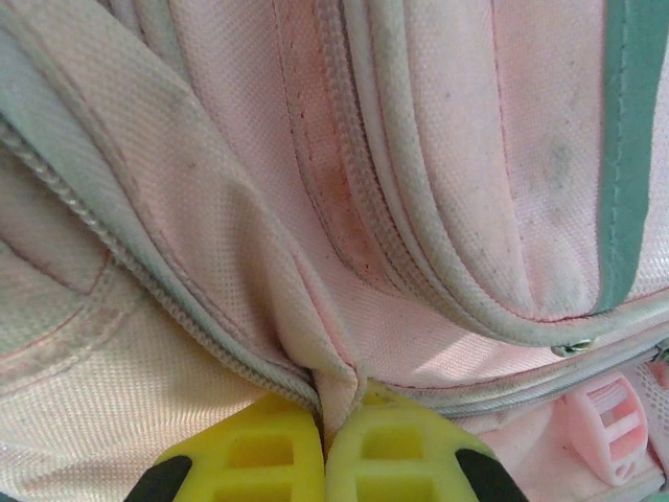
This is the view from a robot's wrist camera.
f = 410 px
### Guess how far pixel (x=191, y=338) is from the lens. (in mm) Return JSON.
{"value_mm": 76}

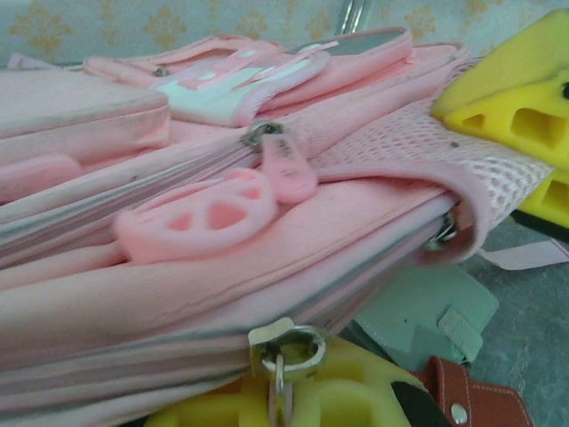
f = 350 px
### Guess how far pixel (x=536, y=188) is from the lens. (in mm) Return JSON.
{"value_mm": 95}

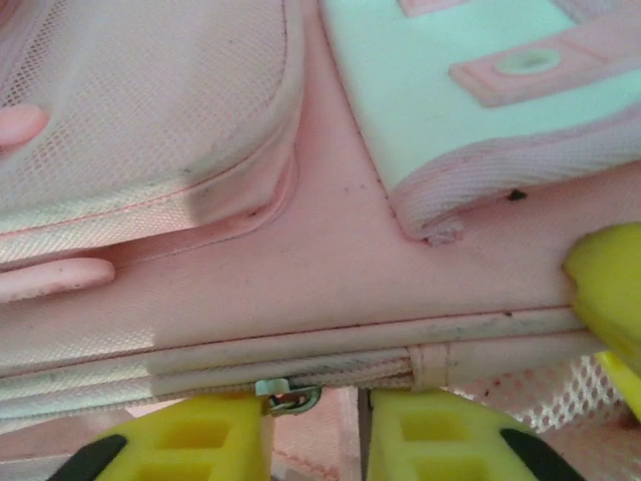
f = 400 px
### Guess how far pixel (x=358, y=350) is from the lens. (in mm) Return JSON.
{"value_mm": 73}

